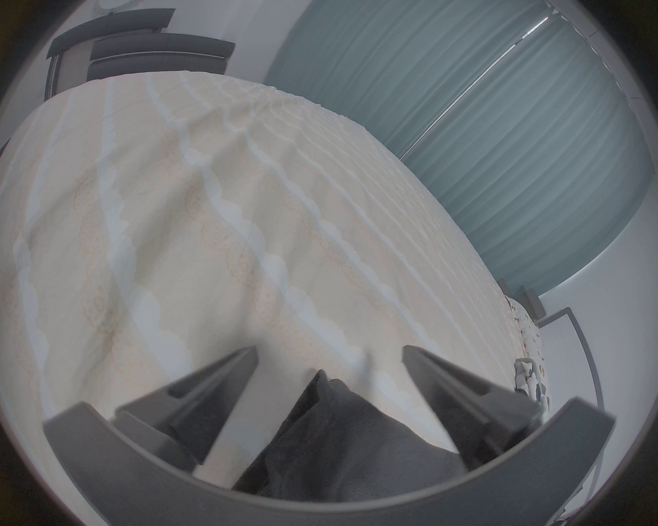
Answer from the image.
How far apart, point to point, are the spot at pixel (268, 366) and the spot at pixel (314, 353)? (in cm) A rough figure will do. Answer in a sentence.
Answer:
The 3D distance between the spot at pixel (268, 366) and the spot at pixel (314, 353) comes to 3 cm.
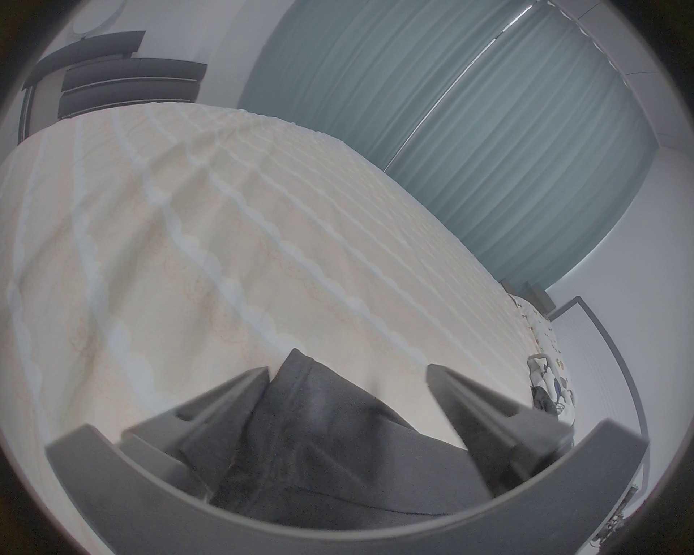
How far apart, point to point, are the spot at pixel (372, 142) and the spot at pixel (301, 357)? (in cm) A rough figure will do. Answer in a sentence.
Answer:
The 3D distance between the spot at pixel (372, 142) and the spot at pixel (301, 357) comes to 149 cm.
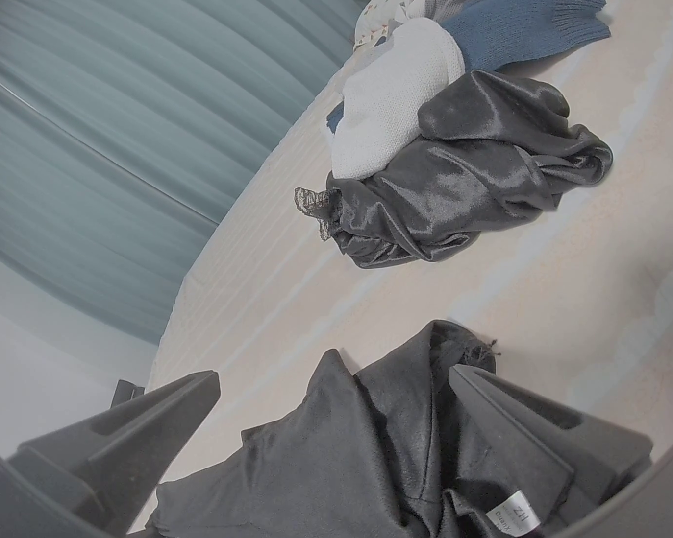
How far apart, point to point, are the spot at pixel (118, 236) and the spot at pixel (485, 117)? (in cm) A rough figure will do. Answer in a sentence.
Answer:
The 3D distance between the spot at pixel (118, 236) and the spot at pixel (485, 117) comes to 200 cm.
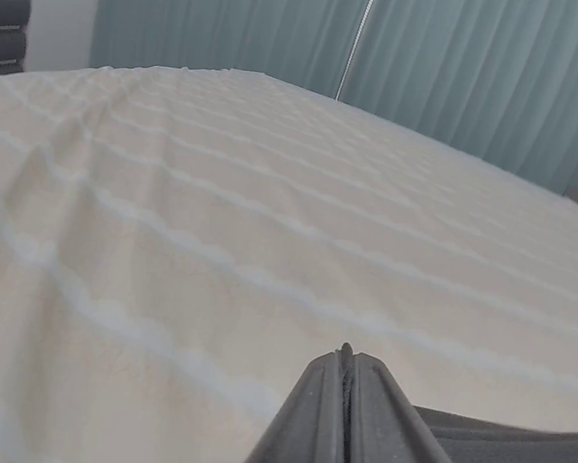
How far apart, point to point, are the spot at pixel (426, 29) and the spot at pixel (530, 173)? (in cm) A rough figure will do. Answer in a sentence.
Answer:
The 3D distance between the spot at pixel (426, 29) and the spot at pixel (530, 173) comes to 90 cm.
